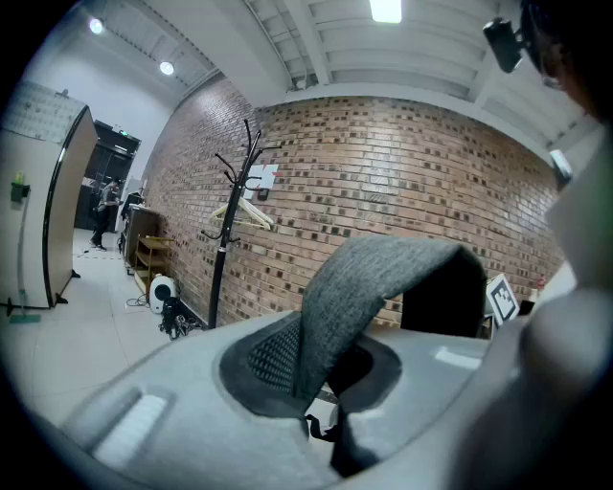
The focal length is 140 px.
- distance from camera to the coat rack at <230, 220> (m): 0.73
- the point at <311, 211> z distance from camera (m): 0.91
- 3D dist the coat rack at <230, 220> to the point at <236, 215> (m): 0.44
